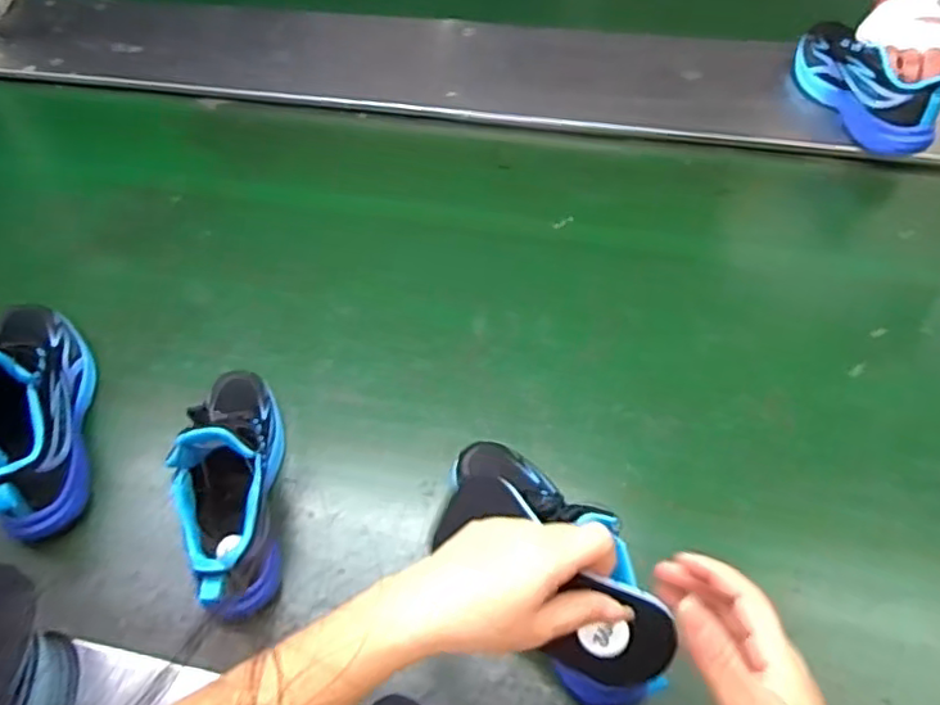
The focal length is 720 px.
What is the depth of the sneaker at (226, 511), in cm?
66.8
